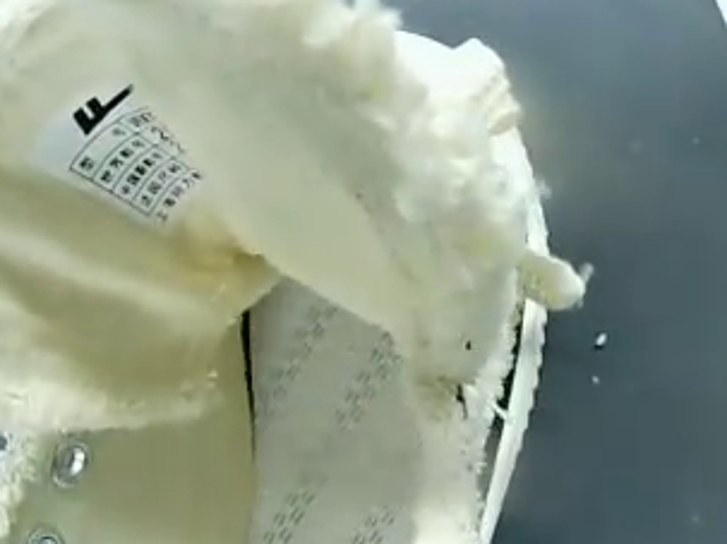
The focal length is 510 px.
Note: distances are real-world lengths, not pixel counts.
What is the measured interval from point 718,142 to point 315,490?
19.5 cm

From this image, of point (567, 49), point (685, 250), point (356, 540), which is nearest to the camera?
point (356, 540)

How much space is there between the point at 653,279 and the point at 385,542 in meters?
0.12

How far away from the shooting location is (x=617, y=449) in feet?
0.45

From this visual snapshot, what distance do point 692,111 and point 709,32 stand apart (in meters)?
0.06

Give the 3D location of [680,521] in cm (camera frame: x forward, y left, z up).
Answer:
(12.5, -10.1, -7.7)

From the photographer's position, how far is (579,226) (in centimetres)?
15.9

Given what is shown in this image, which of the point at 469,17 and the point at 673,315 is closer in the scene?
the point at 673,315

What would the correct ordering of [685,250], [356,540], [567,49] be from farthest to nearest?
[567,49]
[685,250]
[356,540]

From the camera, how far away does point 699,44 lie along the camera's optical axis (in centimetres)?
17.7

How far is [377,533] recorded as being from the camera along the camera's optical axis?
0.420ft

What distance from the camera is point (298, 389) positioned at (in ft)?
0.50

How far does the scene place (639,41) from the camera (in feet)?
0.59

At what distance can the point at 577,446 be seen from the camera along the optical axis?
138mm

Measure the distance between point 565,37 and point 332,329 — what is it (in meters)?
0.15

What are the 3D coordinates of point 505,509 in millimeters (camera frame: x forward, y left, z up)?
(136, -42, -71)

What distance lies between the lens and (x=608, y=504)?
13.1cm

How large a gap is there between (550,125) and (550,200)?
0.103 feet

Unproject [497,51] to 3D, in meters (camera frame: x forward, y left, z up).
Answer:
(0.185, -0.049, 0.091)

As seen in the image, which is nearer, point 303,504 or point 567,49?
point 303,504

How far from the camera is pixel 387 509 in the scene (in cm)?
13.1

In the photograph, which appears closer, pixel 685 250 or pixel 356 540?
pixel 356 540

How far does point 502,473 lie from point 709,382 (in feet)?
0.26
